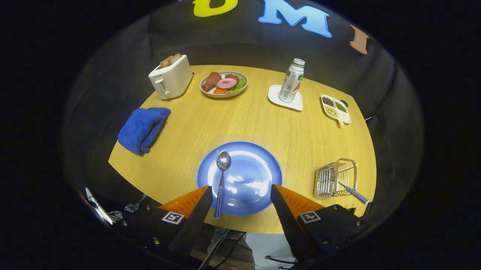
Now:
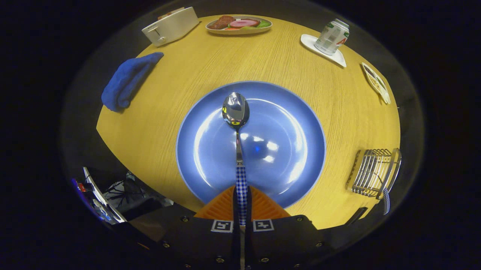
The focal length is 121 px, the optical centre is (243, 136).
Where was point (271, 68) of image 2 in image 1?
[246, 128]
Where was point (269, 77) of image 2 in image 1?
[246, 135]
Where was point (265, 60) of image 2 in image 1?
[242, 122]
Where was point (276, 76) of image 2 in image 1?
[249, 134]
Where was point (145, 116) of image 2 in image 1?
[165, 160]
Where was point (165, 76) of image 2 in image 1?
[176, 133]
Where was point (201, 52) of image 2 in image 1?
[200, 116]
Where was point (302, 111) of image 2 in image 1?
[265, 155]
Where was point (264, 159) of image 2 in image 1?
[247, 185]
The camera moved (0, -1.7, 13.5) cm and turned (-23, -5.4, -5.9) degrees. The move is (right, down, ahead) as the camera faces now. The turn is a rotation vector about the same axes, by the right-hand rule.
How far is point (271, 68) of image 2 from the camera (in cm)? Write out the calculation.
In image 1: (246, 128)
Lens distortion: too large to triangulate
Depth by eye ≈ 18.5 cm
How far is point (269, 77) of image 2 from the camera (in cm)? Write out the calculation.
In image 1: (246, 135)
Lens distortion: too large to triangulate
Depth by eye ≈ 18.2 cm
